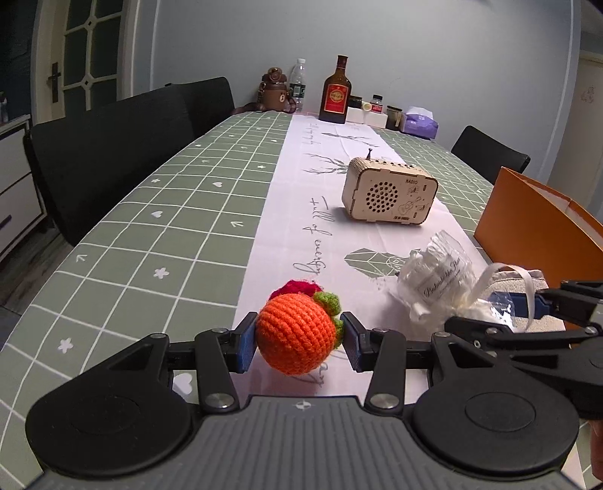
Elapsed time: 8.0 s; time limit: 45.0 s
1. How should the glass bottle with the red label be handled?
Grip it firmly and keep it upright.
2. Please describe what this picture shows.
A black gripper holds an orange knitted ball with red and green details above a long table covered with a green patterned cloth and a pale runner, with various items and chairs around it.
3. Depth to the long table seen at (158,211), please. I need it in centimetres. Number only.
30.2
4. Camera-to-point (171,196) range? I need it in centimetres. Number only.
33.6
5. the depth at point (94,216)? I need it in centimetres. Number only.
27.7
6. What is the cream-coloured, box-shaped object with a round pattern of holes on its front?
It appears to be a small radio or speaker.
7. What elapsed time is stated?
8.0 s
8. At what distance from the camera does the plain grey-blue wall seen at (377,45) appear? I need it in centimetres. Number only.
87.4
